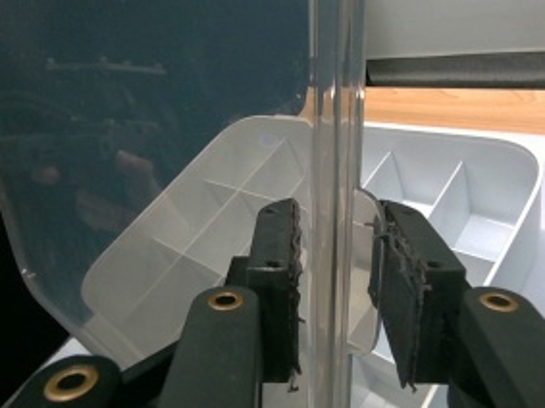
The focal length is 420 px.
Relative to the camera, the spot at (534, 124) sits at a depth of 38 cm.
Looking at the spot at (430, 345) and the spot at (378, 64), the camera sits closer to the spot at (430, 345).
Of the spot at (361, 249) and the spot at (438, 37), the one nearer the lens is the spot at (361, 249).
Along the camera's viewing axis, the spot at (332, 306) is 9 cm out.
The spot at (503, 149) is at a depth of 26 cm.
